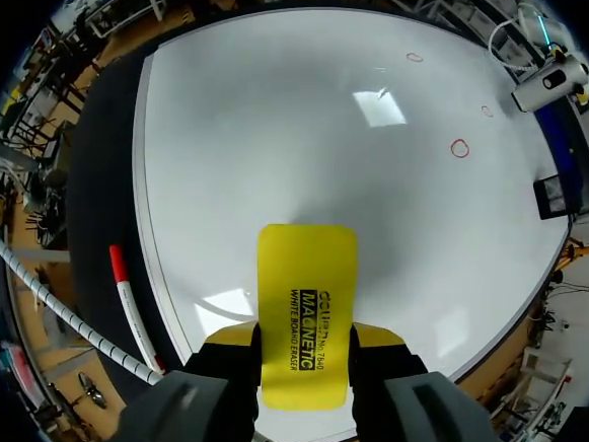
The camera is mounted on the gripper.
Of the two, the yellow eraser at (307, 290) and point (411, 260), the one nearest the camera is the yellow eraser at (307, 290).
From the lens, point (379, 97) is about 19 cm away.
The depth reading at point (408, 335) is 16 cm.
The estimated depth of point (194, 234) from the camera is 17 cm.
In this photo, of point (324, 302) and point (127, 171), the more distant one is point (127, 171).
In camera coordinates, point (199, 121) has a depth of 18 cm.
